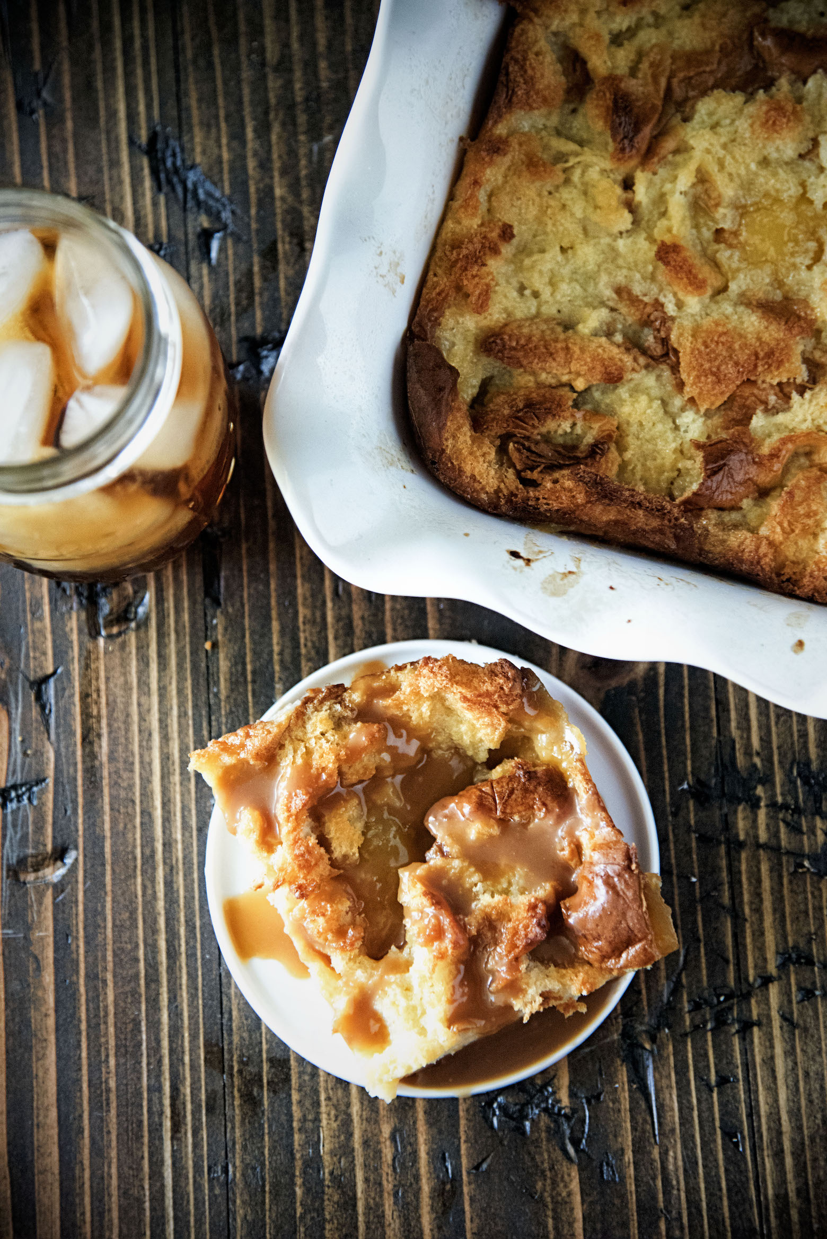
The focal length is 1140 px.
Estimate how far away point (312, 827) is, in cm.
32.2
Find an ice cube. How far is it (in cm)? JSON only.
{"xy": [90, 302], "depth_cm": 29.0}
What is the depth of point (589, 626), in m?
0.30
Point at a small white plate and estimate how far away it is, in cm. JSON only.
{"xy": [301, 994], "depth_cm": 35.2}
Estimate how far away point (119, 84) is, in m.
0.37
